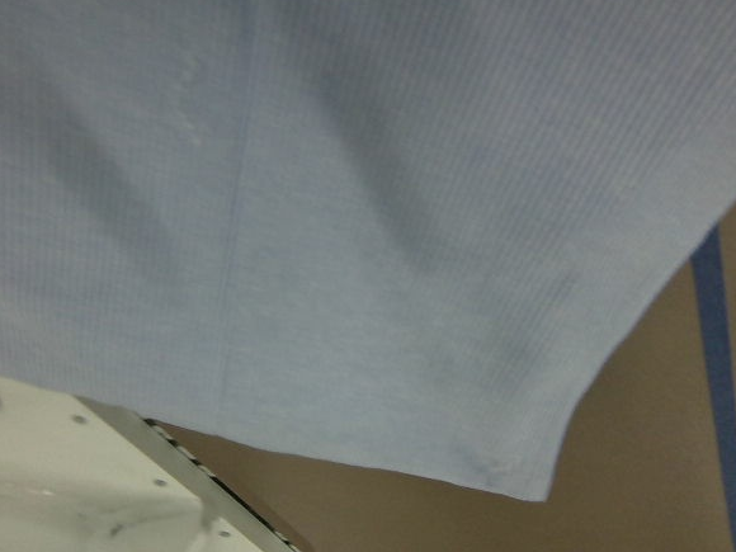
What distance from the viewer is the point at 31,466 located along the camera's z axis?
309 mm

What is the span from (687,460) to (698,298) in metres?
0.113

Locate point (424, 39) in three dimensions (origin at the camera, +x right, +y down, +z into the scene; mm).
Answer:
(16, -67, 165)

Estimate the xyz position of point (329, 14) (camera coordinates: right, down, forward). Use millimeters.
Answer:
(-11, -73, 163)

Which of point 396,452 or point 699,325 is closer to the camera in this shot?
point 699,325

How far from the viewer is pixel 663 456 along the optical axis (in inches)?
11.56

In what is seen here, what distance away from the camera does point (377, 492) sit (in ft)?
1.087

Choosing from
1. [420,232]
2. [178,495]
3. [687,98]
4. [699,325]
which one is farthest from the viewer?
[178,495]

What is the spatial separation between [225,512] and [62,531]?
0.096m

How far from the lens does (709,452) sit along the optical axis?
0.951ft

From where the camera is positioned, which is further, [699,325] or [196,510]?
[196,510]

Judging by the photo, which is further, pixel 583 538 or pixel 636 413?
pixel 583 538

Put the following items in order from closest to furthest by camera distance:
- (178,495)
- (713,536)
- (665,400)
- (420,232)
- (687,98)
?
(687,98)
(420,232)
(665,400)
(178,495)
(713,536)

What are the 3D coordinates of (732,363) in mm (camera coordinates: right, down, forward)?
(153, 37, 248)

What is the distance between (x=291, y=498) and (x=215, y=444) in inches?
2.46

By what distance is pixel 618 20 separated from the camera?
0.524 ft

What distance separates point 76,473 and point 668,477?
0.310 meters

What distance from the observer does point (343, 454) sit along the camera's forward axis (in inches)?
11.30

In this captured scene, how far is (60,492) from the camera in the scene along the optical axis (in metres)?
0.325

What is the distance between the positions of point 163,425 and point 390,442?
0.383 ft

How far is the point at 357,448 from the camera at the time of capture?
28.5 centimetres

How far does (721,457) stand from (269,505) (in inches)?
9.59

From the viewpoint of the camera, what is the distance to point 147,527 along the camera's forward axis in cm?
32.9
